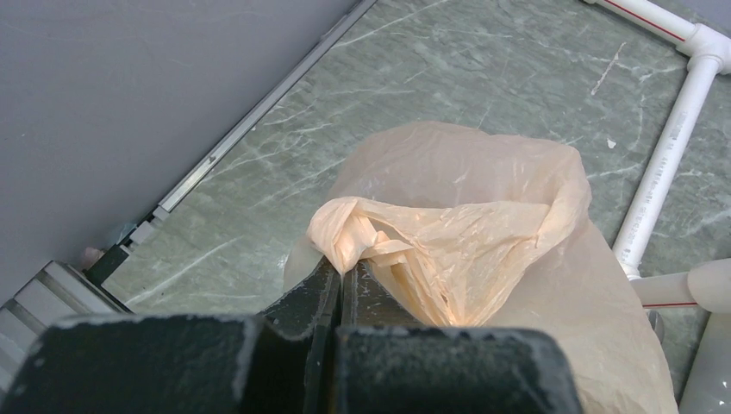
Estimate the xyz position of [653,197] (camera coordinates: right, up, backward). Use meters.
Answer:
(0.291, 0.012, -0.370)

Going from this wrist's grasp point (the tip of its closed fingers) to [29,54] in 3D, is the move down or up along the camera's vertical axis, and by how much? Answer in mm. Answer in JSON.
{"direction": "up", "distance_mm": 105}

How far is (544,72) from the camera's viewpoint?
0.44m

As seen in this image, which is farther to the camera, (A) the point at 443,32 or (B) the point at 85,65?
(A) the point at 443,32

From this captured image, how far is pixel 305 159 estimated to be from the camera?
14.85 inches

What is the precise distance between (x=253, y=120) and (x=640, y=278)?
0.41 meters

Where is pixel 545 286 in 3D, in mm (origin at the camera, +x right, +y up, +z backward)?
(103, -44, -210)

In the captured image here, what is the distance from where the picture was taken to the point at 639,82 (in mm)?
454

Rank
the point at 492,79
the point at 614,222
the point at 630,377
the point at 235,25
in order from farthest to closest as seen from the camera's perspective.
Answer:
1. the point at 492,79
2. the point at 614,222
3. the point at 235,25
4. the point at 630,377

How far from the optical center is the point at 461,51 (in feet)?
1.45

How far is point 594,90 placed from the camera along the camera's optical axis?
0.44m

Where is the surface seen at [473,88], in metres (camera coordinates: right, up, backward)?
(0.125, 0.139, -0.426)

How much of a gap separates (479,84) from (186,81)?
309 mm

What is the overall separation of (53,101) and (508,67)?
0.43 meters

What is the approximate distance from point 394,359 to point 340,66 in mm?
424

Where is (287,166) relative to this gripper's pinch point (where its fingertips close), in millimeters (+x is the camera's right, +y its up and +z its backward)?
(-71, 60, -224)

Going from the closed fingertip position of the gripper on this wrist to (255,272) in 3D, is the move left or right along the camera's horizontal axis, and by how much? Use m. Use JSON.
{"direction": "left", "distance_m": 0.093}

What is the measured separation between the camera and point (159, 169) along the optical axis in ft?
1.14

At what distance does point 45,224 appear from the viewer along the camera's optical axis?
284 mm

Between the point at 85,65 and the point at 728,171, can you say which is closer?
the point at 85,65

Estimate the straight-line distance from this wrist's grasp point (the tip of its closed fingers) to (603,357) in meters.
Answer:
0.15

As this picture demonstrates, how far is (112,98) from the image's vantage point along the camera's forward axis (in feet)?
0.88

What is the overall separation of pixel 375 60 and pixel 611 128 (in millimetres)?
285

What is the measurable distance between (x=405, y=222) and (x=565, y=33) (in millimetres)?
461

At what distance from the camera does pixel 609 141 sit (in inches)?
16.60

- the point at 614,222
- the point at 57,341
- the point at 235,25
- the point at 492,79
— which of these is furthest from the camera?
the point at 492,79
